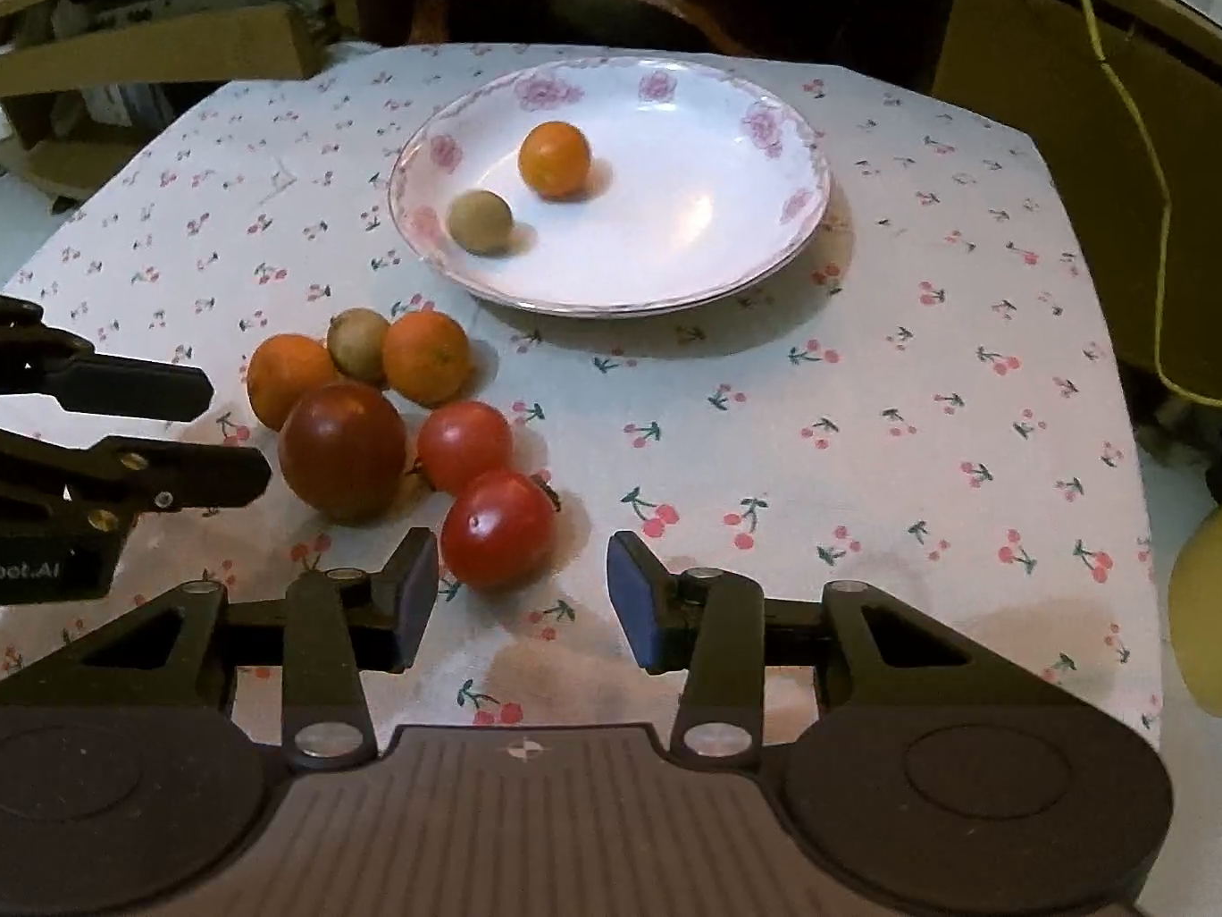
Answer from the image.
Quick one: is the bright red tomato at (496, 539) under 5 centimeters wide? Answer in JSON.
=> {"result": true}
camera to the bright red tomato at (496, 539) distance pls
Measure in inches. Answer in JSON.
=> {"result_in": 7.0}
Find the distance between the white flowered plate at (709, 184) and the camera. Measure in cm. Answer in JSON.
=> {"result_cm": 28.2}
